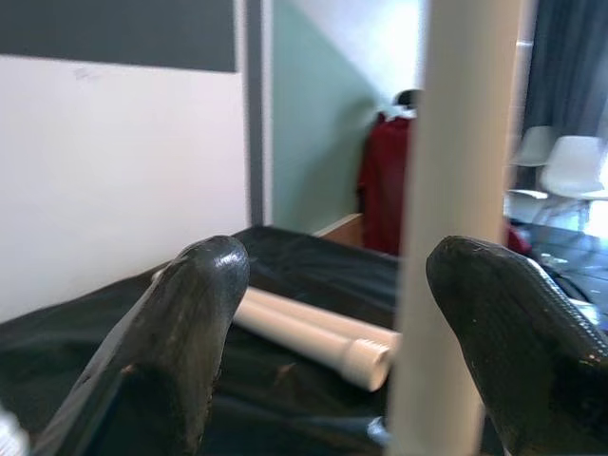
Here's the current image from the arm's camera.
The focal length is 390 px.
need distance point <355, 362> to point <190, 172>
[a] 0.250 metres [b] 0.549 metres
b
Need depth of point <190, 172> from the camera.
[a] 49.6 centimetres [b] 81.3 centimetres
b
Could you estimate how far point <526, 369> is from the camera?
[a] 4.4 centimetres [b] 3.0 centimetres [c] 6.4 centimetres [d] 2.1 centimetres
c
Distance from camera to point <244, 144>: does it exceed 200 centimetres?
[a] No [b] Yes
a
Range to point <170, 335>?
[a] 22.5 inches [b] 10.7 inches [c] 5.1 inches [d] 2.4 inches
d
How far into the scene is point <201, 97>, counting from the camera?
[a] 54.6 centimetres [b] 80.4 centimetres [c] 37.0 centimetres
b
